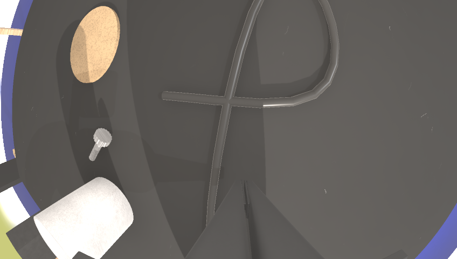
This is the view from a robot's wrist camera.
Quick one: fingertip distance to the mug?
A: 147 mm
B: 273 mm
A
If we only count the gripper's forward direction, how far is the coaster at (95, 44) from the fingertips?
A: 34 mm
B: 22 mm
A
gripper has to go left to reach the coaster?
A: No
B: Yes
B
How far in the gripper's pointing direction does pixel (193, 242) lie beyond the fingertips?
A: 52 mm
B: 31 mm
B
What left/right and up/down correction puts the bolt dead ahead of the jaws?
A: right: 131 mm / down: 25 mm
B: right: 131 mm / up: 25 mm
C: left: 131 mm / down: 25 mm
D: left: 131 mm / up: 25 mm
D
